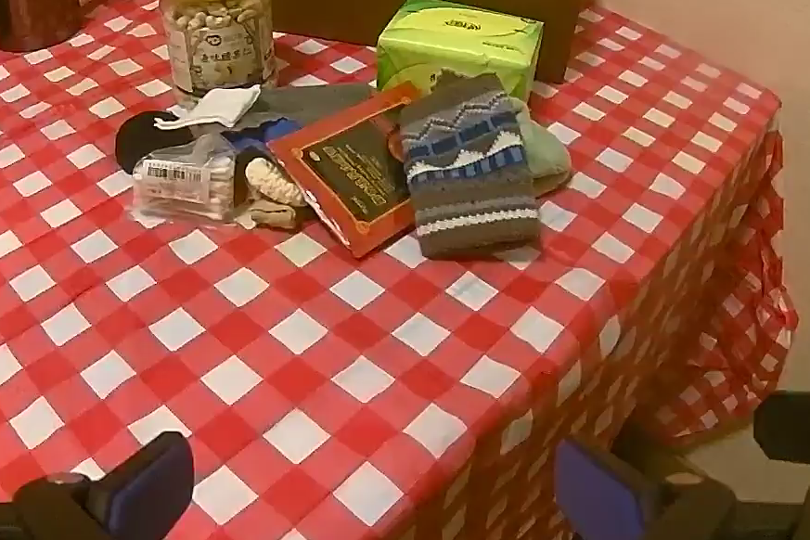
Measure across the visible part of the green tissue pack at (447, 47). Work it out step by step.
True span ≈ 13.3 cm
Opposite edges: (378, 40), (536, 57)
Span in pixels = √((536 − 378)² + (57 − 40)²) = 159 px
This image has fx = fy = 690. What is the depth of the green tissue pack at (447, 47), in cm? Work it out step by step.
Distance from the camera = focal length × true span / span in pixels = 690 × 13.3 / 159 = 57.7 cm
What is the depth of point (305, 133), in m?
0.513
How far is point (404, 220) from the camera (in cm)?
50.2
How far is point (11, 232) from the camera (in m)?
0.479
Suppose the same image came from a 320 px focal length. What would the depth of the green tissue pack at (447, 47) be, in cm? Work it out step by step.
Distance from the camera = focal length × true span / span in pixels = 320 × 13.3 / 159 = 26.8 cm
